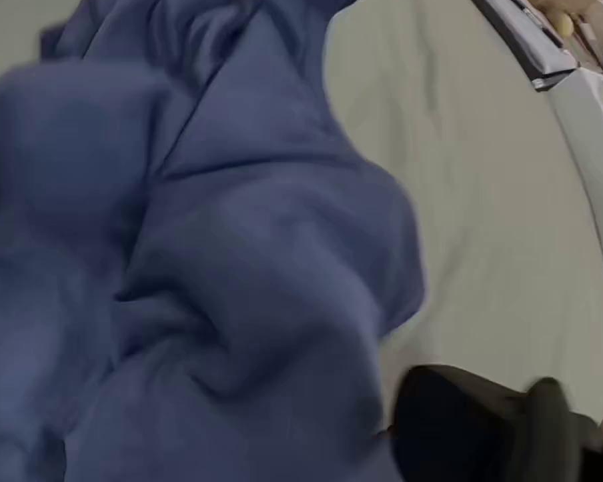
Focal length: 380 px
Operator: For the point at (427, 289) and the point at (64, 369), whose distance to the camera is larger?
Robot: point at (427, 289)
Operator: Camera-to-point at (5, 67) range in mm? Just the number.
Robot: 144
Operator: Which is closer to the camera if you compare the point at (129, 28) and the point at (150, 258)?
Robot: point at (150, 258)
Operator: So is the point at (143, 283) further from the camera than 200 mm, would you say? (Y/N)
Robot: N
Operator: If I drew a straight line from the point at (64, 369) to the point at (427, 289), how long would it be in mm? Just the number.
Robot: 206
Operator: what is distance of the point at (396, 337) to the camera
In mm, please. Just the number.
Robot: 221
Operator: From the point at (5, 67), how far is the point at (143, 283) in mm? Just the number.
Robot: 146
